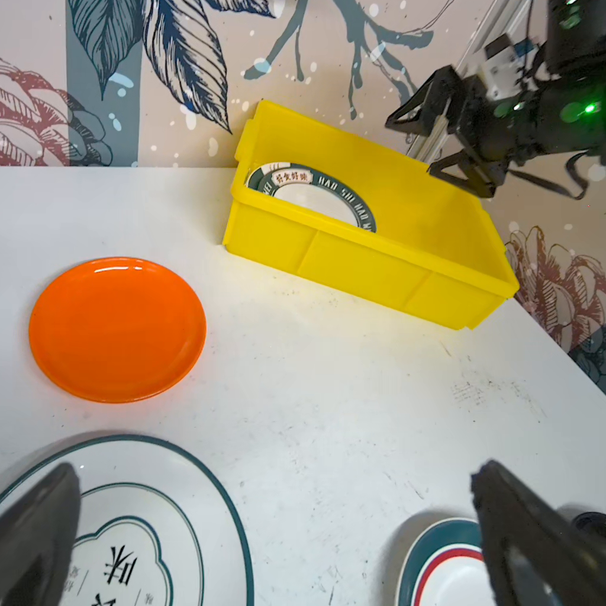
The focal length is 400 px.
Q1. If the yellow plastic bin at (x=429, y=265) stays put, which way does the white dark-rimmed plate at (x=161, y=553) go to reach it, right or left?
A1. right

Q2. With respect to the white dark-rimmed plate at (x=161, y=553), where is the yellow plastic bin at (x=429, y=265) in depth from the camera: farther or closer?
A2. farther

Q3. which vertical way in the frame should the gripper move to stay clear of the white dark-rimmed plate at (x=161, y=553)?
A3. up

Q4. Assuming the white dark-rimmed plate at (x=161, y=553) stays put, should the yellow plastic bin at (x=429, y=265) be carried down or up in the picture to reach it?
A4. down

